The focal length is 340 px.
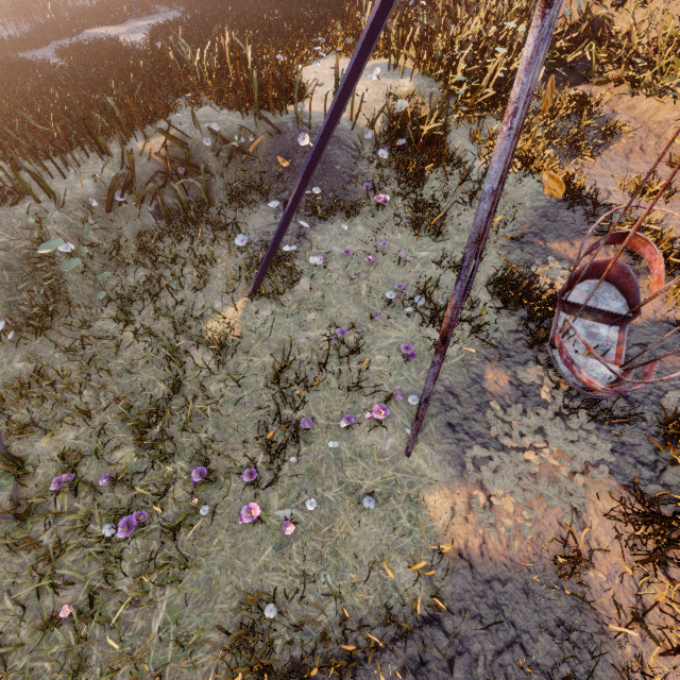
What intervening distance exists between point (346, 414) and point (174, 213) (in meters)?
6.77

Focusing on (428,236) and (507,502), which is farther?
(428,236)

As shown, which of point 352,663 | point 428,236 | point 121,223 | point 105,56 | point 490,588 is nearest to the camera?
point 352,663

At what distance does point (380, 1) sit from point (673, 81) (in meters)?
10.7

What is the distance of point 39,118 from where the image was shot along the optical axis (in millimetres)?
8906

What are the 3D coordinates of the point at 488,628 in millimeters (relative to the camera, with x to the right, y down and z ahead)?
(1372, 2670, 3146)

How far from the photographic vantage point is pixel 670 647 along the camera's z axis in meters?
3.13

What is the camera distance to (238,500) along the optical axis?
3.97 m

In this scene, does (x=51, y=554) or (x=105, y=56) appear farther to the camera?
(x=105, y=56)

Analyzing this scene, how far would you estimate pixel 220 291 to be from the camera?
6.20 m

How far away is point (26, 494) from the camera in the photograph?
4.16 meters

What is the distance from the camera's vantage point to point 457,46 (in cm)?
921

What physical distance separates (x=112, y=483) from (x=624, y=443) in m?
6.36

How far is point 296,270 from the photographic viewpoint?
6250 mm

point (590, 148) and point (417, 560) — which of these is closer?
point (417, 560)

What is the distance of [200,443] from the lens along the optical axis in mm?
4285

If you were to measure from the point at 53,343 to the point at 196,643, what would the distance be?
5.07 m

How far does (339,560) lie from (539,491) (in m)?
2.40

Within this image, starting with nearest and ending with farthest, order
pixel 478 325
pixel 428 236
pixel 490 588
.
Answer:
pixel 490 588, pixel 478 325, pixel 428 236

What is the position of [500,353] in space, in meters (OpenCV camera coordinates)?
(2.42, 0.20, 5.12)

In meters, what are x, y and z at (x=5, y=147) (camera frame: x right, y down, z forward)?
(-7.50, -4.33, 7.63)

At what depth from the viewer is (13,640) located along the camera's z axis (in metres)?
3.31

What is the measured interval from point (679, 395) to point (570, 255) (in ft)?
9.48
